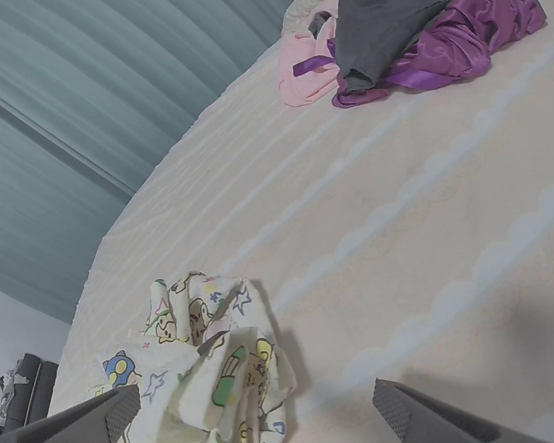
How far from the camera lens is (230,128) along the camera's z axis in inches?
23.05

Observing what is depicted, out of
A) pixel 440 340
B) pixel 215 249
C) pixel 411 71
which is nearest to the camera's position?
pixel 440 340

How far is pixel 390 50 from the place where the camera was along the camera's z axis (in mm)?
222

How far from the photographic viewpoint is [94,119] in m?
1.202

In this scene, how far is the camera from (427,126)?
192 millimetres

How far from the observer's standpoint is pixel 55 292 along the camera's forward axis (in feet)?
5.098

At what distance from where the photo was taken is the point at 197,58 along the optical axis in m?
1.262

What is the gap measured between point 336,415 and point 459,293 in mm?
91

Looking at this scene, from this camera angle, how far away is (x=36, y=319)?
1.522m

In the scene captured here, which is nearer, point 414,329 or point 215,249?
point 414,329

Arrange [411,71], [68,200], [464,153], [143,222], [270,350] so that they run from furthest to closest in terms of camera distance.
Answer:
[68,200] > [143,222] > [411,71] > [464,153] > [270,350]

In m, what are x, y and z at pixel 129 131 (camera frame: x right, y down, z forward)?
(-0.854, -0.561, 1.314)

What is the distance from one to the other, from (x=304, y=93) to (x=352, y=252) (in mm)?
293

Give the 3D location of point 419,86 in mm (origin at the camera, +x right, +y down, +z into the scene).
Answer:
(137, -132, 214)

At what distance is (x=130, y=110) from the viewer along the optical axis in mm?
1263

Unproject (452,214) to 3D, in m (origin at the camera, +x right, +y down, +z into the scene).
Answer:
(0.107, -0.007, 0.138)

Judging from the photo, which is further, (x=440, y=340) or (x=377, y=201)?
(x=377, y=201)

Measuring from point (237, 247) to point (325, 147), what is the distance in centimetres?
14.3

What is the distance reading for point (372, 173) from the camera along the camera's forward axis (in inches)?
7.99

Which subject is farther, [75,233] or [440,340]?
[75,233]

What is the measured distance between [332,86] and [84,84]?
1483mm

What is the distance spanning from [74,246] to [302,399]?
2.009m

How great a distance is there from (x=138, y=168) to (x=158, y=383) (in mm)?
1592
